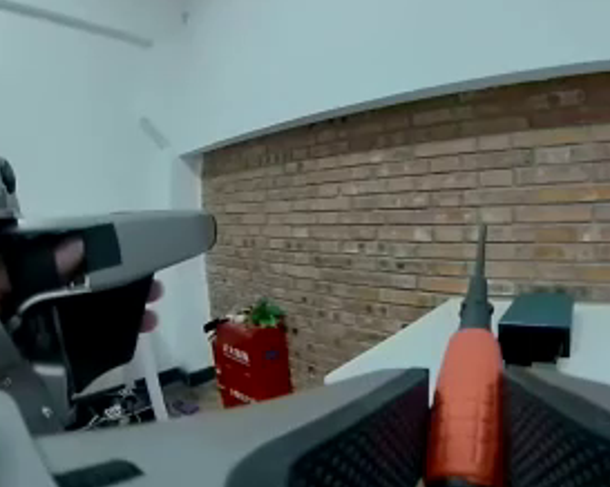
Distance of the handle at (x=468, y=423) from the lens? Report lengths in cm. The depth is 9.5cm.
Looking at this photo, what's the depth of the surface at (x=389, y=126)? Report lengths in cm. Roughly 115.3cm from the viewpoint.
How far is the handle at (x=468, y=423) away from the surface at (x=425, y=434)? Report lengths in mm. The distance is about 16mm.
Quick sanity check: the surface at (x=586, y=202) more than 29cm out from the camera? Yes.
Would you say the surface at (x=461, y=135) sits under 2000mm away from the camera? Yes.
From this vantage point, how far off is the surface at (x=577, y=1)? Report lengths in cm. That's 52.3cm.
